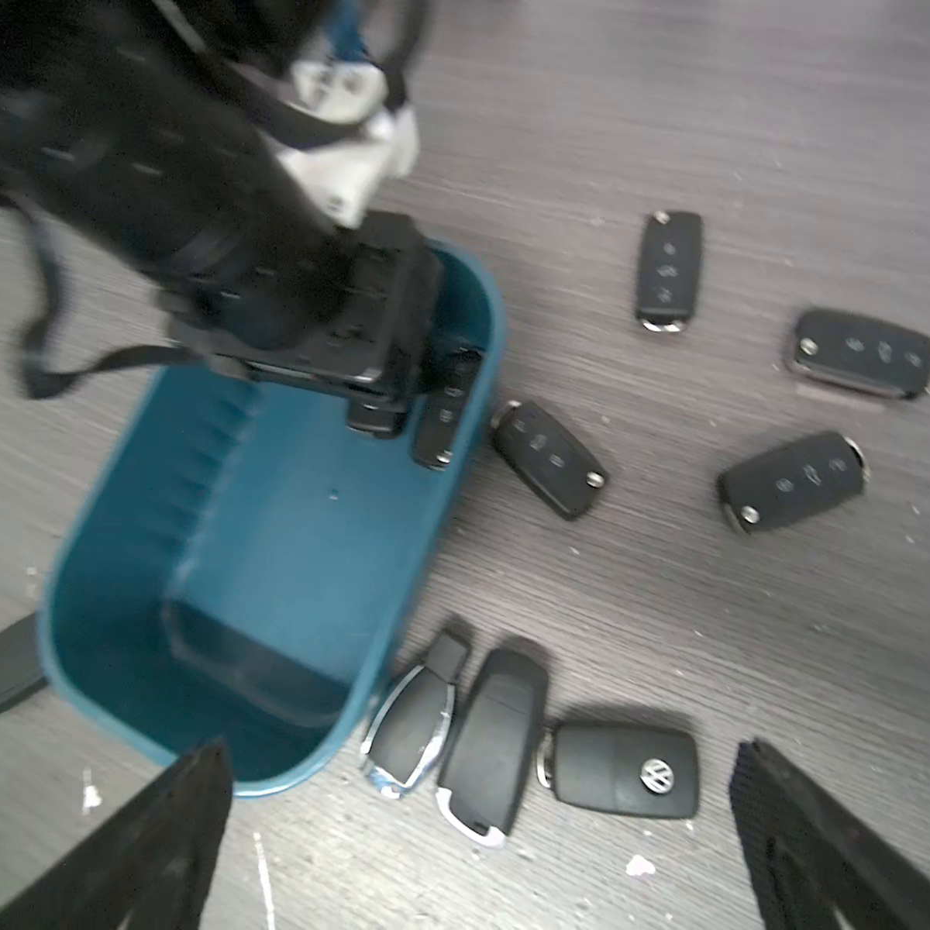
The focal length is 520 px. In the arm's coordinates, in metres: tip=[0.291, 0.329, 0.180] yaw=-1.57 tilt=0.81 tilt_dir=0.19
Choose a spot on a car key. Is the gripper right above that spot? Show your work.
Car key: at (447, 411)
Where the gripper would land: (568, 700)
Gap right in the image: about -0.058 m
Gap up in the image: about 0.135 m
Image right, in the arm's axes = (cos(yaw), sin(yaw)) = (cos(-1.57), sin(-1.57)) = (0.001, -1.000)
Image up, in the arm's axes = (-sin(yaw), cos(yaw)) = (1.000, 0.001)
Move = gap right * image right + gap up * image up = -0.058 * (0.001, -1.000) + 0.135 * (1.000, 0.001) = (0.135, 0.058) m
Target = tip + move = (0.291, 0.329) + (0.135, 0.058) = (0.426, 0.387) m
Distance to move = sqrt(0.135^2 + 0.058^2) = 0.147 m
Lined up (within 0.02 m)? 0.147 >= 0.02, so no
